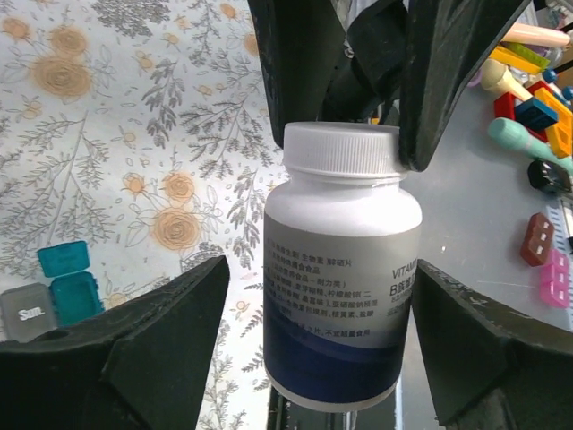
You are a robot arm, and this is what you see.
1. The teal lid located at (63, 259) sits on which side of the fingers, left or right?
Left
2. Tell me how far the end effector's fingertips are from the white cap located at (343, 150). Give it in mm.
Roughly 64 mm
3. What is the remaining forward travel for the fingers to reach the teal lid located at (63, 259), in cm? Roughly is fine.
Roughly 6 cm
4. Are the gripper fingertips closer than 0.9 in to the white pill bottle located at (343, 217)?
No
